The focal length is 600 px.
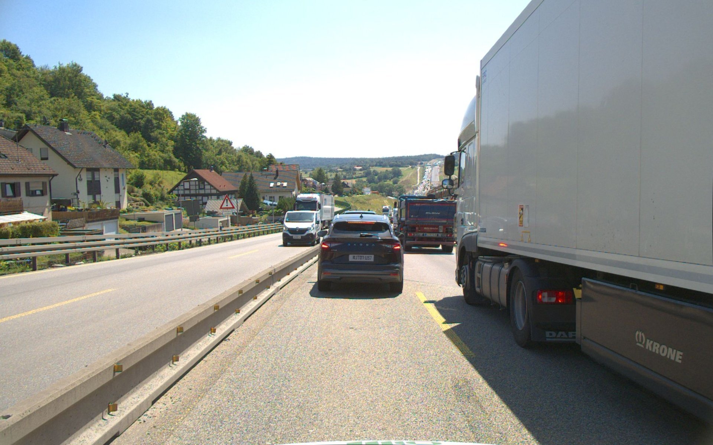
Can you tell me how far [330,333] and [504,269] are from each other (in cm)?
269

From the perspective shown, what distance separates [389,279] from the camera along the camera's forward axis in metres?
11.8

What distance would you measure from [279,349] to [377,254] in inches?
198

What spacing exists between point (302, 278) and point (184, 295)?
4037 millimetres

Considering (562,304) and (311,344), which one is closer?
(562,304)

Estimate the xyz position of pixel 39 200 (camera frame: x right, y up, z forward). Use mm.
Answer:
(-29786, 1621, 55336)

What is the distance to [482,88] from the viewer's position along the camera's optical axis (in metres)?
9.85

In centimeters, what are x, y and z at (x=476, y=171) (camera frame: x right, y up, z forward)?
(199, 79, 1049)

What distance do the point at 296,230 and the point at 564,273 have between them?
28.8 m

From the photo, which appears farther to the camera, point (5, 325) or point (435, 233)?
point (435, 233)

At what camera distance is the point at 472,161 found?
10.9 m

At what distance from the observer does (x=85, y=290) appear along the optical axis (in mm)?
12538

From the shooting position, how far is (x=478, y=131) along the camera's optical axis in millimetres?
10315

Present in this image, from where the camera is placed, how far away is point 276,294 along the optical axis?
1205 centimetres

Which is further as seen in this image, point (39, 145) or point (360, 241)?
point (39, 145)

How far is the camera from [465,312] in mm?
10047

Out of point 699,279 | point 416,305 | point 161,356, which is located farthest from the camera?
point 416,305

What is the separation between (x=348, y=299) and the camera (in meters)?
11.4

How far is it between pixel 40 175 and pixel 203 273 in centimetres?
4608

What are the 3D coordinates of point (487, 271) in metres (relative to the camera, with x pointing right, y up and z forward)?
(2.06, -0.84, 9.94)

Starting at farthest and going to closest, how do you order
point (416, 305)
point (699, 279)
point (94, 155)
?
point (94, 155) → point (416, 305) → point (699, 279)

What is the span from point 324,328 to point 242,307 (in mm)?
1449

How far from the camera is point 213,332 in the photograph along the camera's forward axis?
7171mm
